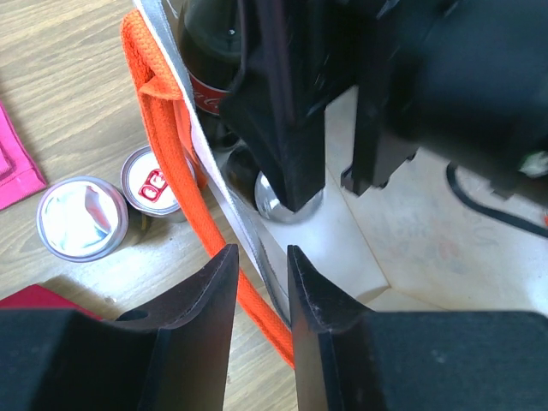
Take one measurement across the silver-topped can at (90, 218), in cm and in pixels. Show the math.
Actual size ≈ 5.4 cm
Opposite edges: (73, 178), (106, 254)
Size in the image = √((106 − 73)² + (254 − 178)²) = 83 px
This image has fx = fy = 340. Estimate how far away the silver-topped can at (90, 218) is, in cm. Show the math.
Depth = focal length × actual size / size in the image = 340 × 5.4 / 83 = 22.1 cm
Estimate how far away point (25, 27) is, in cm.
35.1
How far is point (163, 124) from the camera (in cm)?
14.9
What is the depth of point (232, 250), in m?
0.136
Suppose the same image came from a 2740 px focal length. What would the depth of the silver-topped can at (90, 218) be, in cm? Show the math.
Depth = focal length × actual size / size in the image = 2740 × 5.4 / 83 = 178.3 cm
